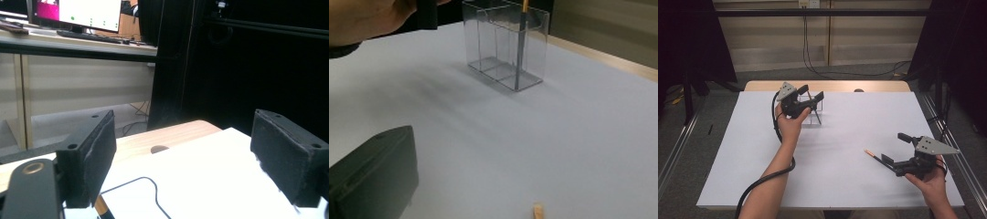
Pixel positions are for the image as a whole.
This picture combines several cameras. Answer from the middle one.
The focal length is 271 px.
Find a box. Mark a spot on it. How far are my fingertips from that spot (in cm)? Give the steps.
Where the fingertips would meet: pixel (544, 137), depth ≈ 11.2 cm
Box: pixel (506, 42), depth ≈ 35.5 cm
Forward = object depth − fingertip depth = 35.5 − 11.2 = 24.3 cm
Right of the fingertips ≈ -3.0 cm
Down from the fingertips ≈ -10.6 cm
Straight-line distance = √(forward² + right² + down²) = √(24.3² + (-3.0)² + (-10.6)²) = 26.7 cm
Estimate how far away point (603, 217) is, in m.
0.211
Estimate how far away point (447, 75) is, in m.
0.414
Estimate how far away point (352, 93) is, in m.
0.358
